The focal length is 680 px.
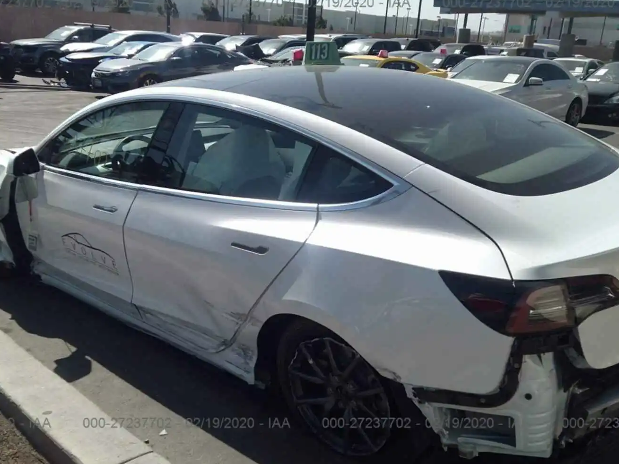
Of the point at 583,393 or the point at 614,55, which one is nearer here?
the point at 583,393

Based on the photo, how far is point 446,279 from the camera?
2.37 m

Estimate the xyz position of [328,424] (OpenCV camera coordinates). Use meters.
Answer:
(0.09, 0.85, 2.98)

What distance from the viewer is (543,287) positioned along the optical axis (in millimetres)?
2246

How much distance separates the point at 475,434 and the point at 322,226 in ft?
3.29

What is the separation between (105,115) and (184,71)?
14106 mm

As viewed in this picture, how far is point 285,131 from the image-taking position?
10.2ft

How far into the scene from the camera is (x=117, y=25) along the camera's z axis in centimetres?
4739

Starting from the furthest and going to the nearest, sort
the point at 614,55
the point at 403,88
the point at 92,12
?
the point at 92,12 → the point at 614,55 → the point at 403,88

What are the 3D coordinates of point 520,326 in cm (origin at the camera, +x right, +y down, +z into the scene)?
(71, 32, 226)

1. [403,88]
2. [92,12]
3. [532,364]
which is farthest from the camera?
[92,12]

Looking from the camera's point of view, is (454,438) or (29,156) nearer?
(454,438)

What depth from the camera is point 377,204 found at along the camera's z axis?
270 cm

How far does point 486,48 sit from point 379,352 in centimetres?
2880

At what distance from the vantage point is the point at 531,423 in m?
2.36

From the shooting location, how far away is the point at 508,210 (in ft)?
8.25

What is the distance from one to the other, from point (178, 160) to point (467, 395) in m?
1.92

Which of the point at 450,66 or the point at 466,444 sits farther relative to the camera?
the point at 450,66

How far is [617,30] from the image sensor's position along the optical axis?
71938 mm

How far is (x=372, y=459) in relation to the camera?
9.45 feet

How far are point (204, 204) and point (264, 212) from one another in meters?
0.39

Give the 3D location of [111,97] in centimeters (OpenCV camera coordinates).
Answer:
(-118, -80, 408)

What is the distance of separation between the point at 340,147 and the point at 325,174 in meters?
0.13
